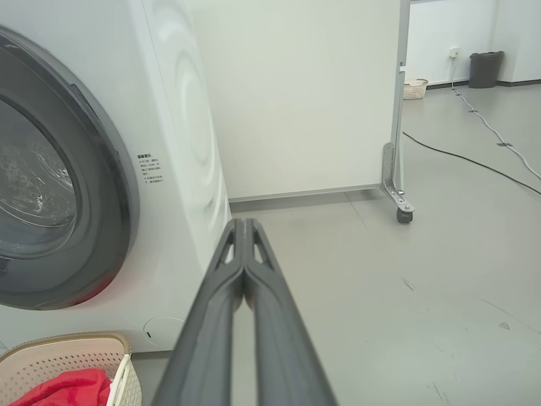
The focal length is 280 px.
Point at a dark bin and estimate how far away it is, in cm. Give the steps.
Location: (486, 61)
Opposite edges: (485, 87), (487, 53)
Size in the image = √((487 - 485)² + (87 - 53)²) = 34 px
Actual size ≈ 26.2 cm
Distance from the camera = focal length · actual size / size in the image = 280 · 26.2 / 34 = 215.8 cm
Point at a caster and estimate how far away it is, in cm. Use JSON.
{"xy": [404, 216], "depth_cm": 89.9}
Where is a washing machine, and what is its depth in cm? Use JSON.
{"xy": [45, 182], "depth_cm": 45.5}
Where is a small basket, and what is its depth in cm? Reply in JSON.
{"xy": [47, 357], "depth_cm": 55.0}
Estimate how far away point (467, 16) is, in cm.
216.9
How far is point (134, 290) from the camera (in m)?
0.52
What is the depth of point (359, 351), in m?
0.57
